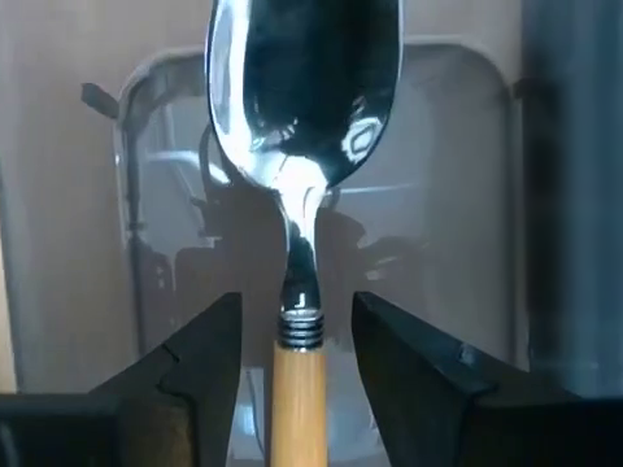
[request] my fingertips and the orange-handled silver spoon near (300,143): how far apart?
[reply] 4 centimetres
